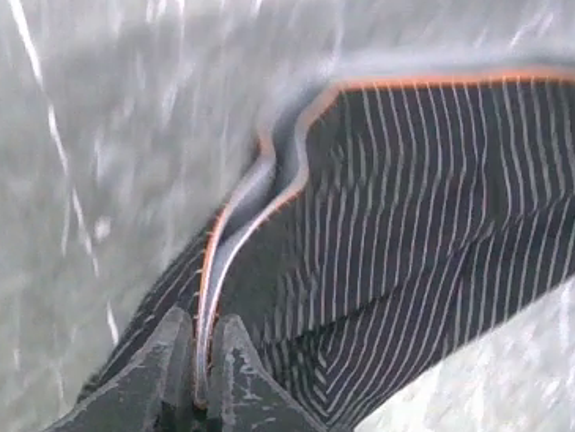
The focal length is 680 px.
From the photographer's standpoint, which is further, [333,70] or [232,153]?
[333,70]

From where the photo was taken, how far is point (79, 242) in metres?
0.327

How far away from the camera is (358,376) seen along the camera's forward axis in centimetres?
24.7

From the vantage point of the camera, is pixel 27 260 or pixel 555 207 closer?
pixel 555 207

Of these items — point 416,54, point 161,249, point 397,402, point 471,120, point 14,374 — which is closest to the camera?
point 471,120

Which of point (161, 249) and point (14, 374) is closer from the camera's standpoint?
point (14, 374)

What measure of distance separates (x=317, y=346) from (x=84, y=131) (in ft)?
0.565

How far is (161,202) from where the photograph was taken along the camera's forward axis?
0.354 meters

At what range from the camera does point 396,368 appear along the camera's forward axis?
0.250 metres

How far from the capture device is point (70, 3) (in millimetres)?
342

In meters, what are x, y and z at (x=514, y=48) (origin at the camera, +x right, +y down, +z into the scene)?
(0.170, -0.126, 0.531)

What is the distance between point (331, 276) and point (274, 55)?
0.206 meters

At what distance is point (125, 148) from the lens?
13.68 inches

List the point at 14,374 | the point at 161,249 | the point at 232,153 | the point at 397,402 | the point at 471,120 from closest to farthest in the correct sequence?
1. the point at 471,120
2. the point at 14,374
3. the point at 161,249
4. the point at 232,153
5. the point at 397,402

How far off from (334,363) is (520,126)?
10.3cm

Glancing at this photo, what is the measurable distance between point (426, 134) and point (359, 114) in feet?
0.079

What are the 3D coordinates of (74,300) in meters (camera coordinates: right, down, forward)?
(-0.103, 0.041, 0.322)

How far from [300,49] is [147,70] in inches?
4.05

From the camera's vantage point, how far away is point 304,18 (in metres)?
0.424

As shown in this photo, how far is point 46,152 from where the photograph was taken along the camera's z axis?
324 mm

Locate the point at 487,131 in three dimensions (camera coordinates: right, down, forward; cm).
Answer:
(6.8, -2.8, 23.9)

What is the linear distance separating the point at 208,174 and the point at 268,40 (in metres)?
0.094

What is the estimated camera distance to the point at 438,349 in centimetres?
25.1
